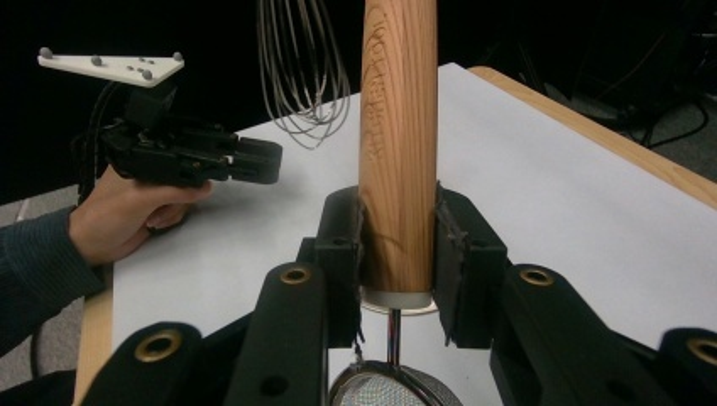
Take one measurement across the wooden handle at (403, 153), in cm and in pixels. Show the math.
True size ≈ 2.0 cm
Edges: (361, 152), (435, 154)
Apparent size = sqrt((435 - 361)^2 + (154 - 152)^2) = 74 px
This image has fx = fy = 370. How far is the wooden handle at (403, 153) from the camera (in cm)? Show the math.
Depth = focal length * true size / apparent size = 370 * 2.0 / 74 = 10.0 cm
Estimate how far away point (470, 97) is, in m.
0.484
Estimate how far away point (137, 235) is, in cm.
34.5
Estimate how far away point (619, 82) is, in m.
1.325
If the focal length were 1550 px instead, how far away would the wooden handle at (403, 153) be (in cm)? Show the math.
Depth = focal length * true size / apparent size = 1550 * 2.0 / 74 = 41.9 cm
